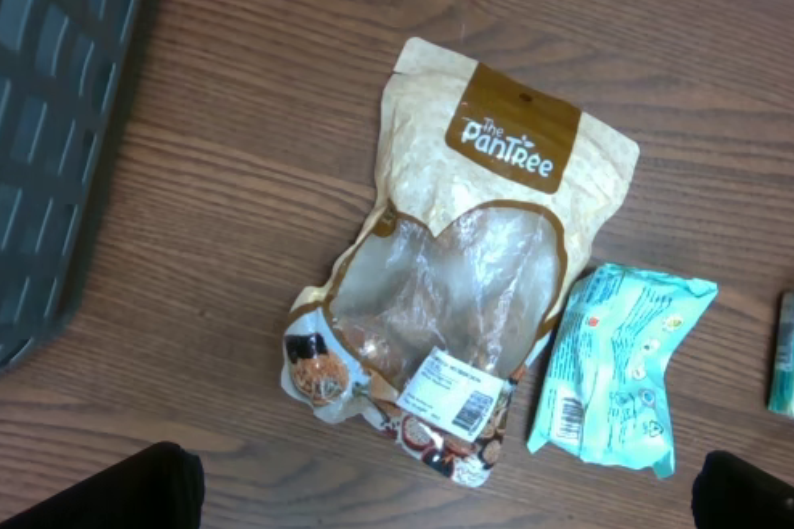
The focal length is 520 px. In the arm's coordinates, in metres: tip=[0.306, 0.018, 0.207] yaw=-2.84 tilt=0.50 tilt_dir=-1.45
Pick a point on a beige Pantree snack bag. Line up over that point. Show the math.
Beige Pantree snack bag: at (415, 336)
Spot straight below the gripper: (408, 365)
Error right in the image ≈ 0.003 m
Error up in the image ≈ 0.015 m
Image right, in the arm's axes = (cos(yaw), sin(yaw)) = (cos(-2.84), sin(-2.84)) = (-0.955, -0.297)
Image up, in the arm's axes = (-sin(yaw), cos(yaw)) = (0.297, -0.955)
Move = error right × image right + error up × image up = 0.003 × (-0.955, -0.297) + 0.015 × (0.297, -0.955) = (0.002, -0.015) m
Target = tip + move = (0.306, 0.018) + (0.002, -0.015) = (0.308, 0.003) m
Distance to move = √(0.002² + (-0.015)²) = 0.015 m
Lined up to begin with (within 0.02 m)? 0.015 < 0.02, so yes
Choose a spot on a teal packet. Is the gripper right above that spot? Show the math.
Teal packet: at (637, 309)
Spot straight below the gripper: (408, 365)
Error right in the image ≈ 0.125 m
Error up in the image ≈ 0.030 m
Image right, in the arm's axes = (cos(yaw), sin(yaw)) = (cos(-2.84), sin(-2.84)) = (-0.955, -0.297)
Image up, in the arm's axes = (-sin(yaw), cos(yaw)) = (0.297, -0.955)
Move = error right × image right + error up × image up = 0.125 × (-0.955, -0.297) + 0.030 × (0.297, -0.955) = (-0.110, -0.066) m
Target = tip + move = (0.306, 0.018) + (-0.110, -0.066) = (0.196, -0.048) m
Distance to move = √((-0.110)² + (-0.066)²) = 0.128 m
Lined up (within 0.02 m)? 0.128 ≥ 0.02, so no
